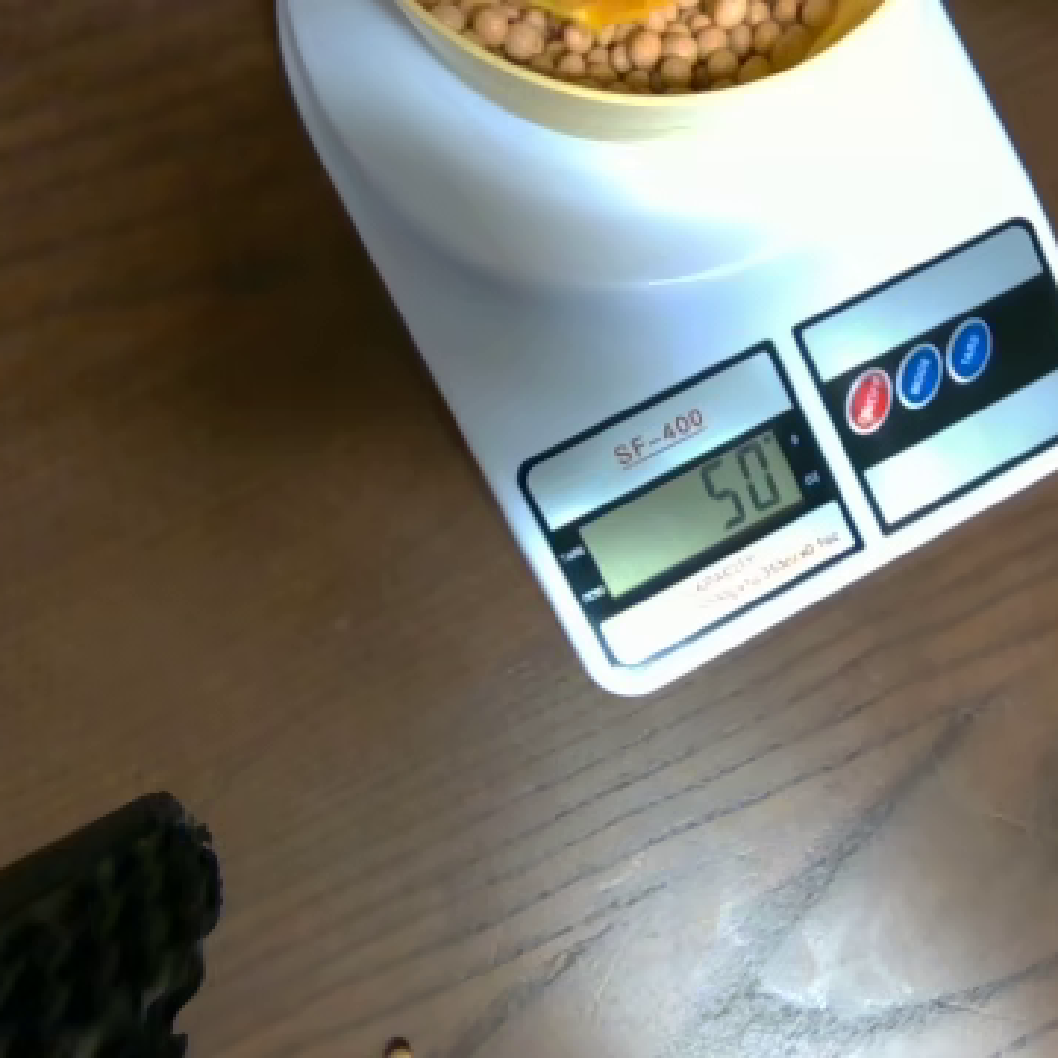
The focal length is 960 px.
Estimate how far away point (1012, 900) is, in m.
0.252
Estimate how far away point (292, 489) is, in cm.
23.1
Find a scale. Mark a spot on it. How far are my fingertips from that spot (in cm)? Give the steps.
Where the fingertips would meet: at (649, 868), depth: about 9.5 cm
Scale: at (680, 268), depth: about 20.8 cm
Ahead = object depth - fingertip depth = 20.8 - 9.5 = 11.3 cm
Right of the fingertips: about 0.6 cm
Down from the fingertips: about -9.1 cm
Distance = sqrt(ahead^2 + right^2 + down^2) = sqrt(11.3^2 + 0.6^2 + (-9.1)^2) = 14.5 cm
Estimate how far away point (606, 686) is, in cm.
22.4
